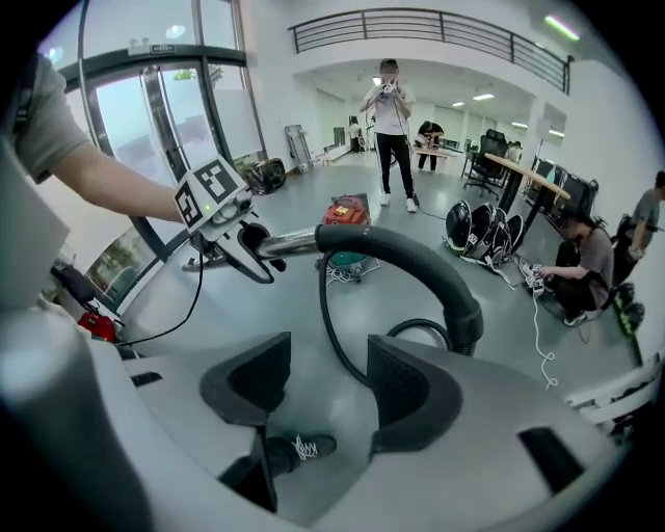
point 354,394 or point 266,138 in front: Point 354,394
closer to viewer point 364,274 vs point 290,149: Point 364,274
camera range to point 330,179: 2.84 m
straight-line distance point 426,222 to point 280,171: 2.61 m
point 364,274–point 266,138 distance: 3.32 m
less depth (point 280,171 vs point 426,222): Point 426,222
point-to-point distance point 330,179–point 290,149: 1.30 m
